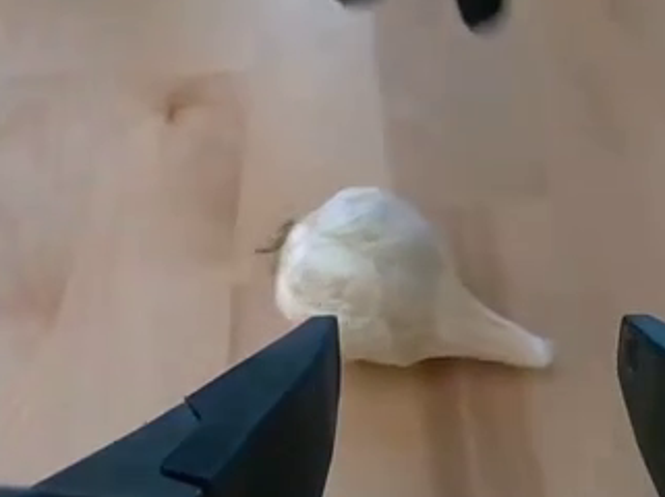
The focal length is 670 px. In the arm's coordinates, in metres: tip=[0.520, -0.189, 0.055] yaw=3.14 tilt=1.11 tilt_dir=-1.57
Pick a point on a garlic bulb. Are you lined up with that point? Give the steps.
Garlic bulb: pixel (369, 282)
Going straight down, the gripper lands at: (467, 487)
Offset right in the picture: about -0.021 m
Offset up in the picture: about 0.032 m
Picture right, in the arm's axes = (cos(yaw), sin(yaw)) = (cos(3.14), sin(3.14)) = (-1.000, 0.002)
Picture up, in the arm's axes = (-sin(yaw), cos(yaw)) = (-0.002, -1.000)
Move = offset right * picture right + offset up * picture up = -0.021 * (-1.000, 0.002) + 0.032 * (-0.002, -1.000) = (0.021, -0.032) m
Goal = tip + move = (0.520, -0.189) + (0.021, -0.032) = (0.541, -0.221) m
Distance to move = sqrt(0.021^2 + (-0.032)^2) = 0.038 m
Lined up (within 0.02 m)? 0.038 >= 0.02, so no
